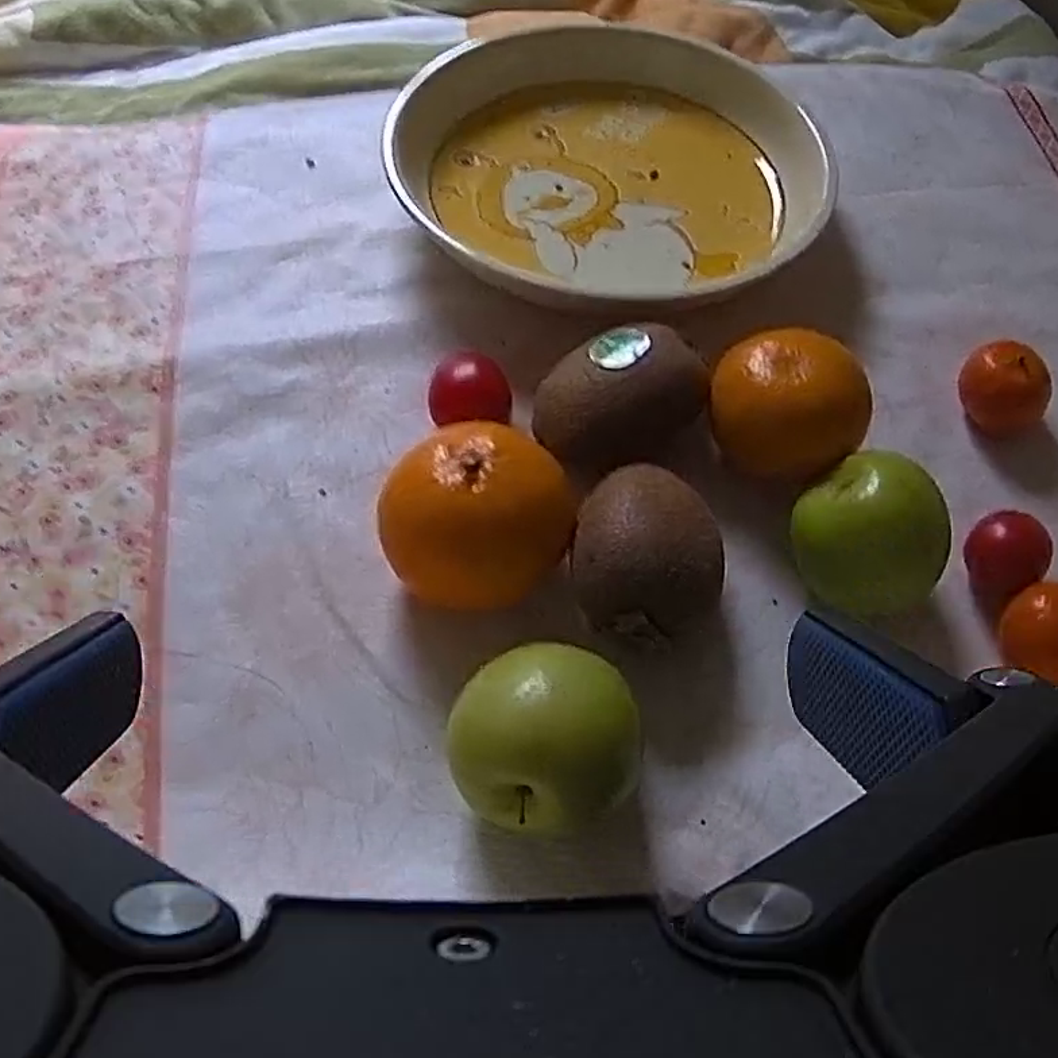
is the orange seen at x=475, y=512 thinner than 0.13 m across
yes
